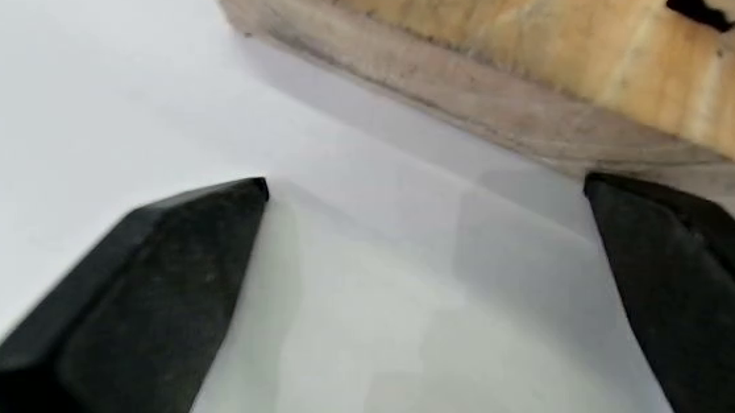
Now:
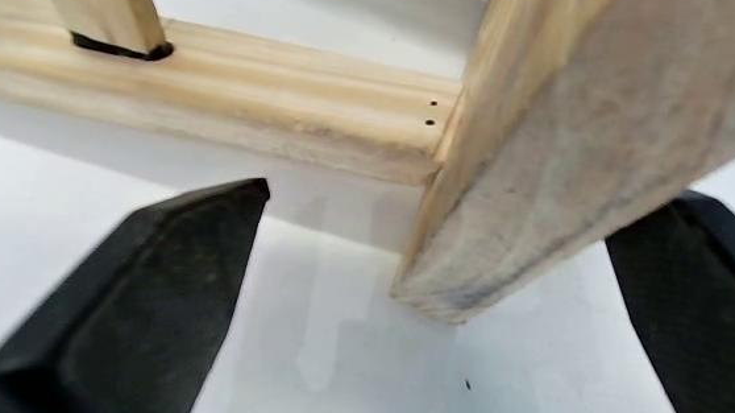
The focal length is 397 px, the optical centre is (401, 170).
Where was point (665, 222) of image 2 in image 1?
on the gripper
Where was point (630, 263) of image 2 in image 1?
on the gripper
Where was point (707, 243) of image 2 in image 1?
on the gripper
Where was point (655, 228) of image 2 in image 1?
on the gripper
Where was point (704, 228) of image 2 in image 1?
on the gripper
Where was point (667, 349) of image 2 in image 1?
on the gripper
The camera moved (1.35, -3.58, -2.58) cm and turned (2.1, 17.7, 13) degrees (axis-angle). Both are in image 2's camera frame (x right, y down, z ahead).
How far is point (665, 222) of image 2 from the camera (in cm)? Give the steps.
In image 1: it moves with the camera, so can't triangulate
Estimated depth ≈ 6.9 cm
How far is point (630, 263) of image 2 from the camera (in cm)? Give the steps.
In image 1: it moves with the camera, so can't triangulate
Estimated depth ≈ 7.7 cm
